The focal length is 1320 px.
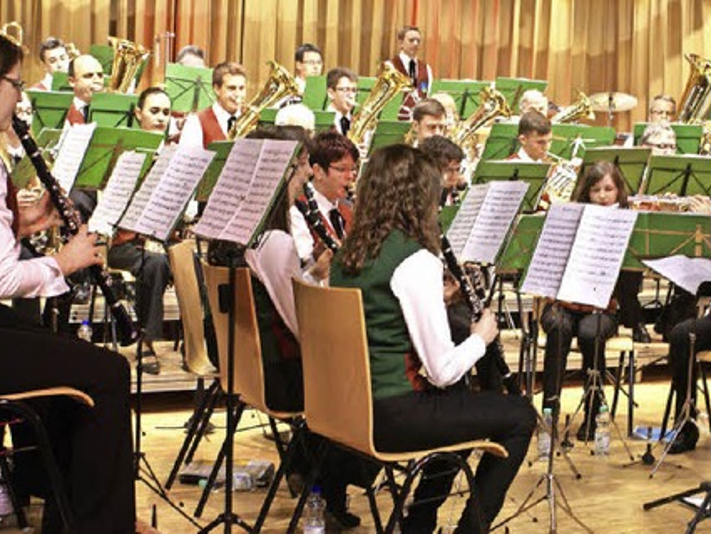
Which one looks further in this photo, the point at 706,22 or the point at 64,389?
the point at 706,22

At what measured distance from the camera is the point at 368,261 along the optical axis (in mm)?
3731

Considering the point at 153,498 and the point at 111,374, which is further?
the point at 153,498

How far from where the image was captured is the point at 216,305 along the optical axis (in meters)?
4.49

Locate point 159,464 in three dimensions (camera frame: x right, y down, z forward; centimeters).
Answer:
(-80, 81, 543)

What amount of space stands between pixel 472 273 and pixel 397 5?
6.90m

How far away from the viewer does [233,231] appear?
12.3 feet

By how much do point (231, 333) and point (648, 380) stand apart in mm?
4607

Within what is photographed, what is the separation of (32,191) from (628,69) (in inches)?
328

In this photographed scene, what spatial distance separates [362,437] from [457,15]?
894 centimetres

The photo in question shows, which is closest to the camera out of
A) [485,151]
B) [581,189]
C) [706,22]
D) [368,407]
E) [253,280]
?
[368,407]

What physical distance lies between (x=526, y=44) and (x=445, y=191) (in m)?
6.58

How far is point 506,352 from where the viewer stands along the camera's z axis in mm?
7175

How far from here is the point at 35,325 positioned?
3896 millimetres

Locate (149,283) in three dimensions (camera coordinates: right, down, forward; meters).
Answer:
(-1.02, 0.08, 6.63)

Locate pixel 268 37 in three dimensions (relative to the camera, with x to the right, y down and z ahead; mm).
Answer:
(-722, -1904, 11024)

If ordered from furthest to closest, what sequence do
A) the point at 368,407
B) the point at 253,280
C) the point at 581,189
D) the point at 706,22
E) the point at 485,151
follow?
1. the point at 706,22
2. the point at 485,151
3. the point at 581,189
4. the point at 253,280
5. the point at 368,407

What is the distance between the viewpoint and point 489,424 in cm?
379

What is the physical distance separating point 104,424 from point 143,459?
1.58 meters

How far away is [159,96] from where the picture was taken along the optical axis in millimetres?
7512

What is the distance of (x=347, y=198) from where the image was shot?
562 cm

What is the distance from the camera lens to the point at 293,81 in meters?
8.76
